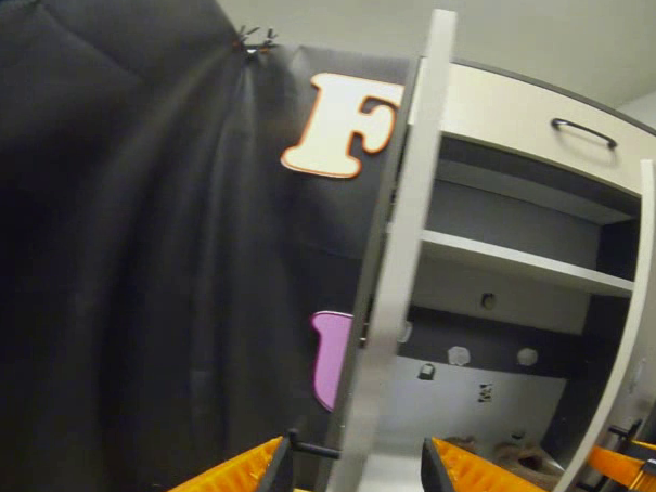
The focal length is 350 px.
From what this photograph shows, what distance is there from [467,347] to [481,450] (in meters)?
0.285

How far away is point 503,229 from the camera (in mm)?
626

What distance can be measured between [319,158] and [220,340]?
0.554m

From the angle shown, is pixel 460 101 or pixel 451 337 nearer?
pixel 460 101

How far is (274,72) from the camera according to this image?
916mm

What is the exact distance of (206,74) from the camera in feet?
2.568

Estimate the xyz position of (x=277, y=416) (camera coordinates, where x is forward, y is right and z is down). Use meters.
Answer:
(0.735, -0.133, 0.460)

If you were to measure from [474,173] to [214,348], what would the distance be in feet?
2.297

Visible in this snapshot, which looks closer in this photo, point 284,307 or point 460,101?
point 460,101

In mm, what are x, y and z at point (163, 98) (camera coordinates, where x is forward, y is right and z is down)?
(647, -370, -383)

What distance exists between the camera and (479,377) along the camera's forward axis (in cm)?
61.1

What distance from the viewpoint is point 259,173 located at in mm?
820

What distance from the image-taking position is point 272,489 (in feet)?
0.302

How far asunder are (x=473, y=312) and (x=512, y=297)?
0.299 ft

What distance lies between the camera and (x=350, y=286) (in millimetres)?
768

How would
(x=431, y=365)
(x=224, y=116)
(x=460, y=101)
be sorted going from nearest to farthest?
(x=460, y=101) < (x=431, y=365) < (x=224, y=116)

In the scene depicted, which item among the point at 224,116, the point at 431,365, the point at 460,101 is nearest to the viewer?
the point at 460,101

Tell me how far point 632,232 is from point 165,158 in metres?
0.996

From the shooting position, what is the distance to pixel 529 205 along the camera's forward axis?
2.044 feet

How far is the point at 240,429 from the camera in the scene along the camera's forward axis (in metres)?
0.716

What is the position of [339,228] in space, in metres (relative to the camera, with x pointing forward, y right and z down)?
(0.779, 0.026, -0.046)

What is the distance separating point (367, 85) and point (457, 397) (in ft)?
2.982
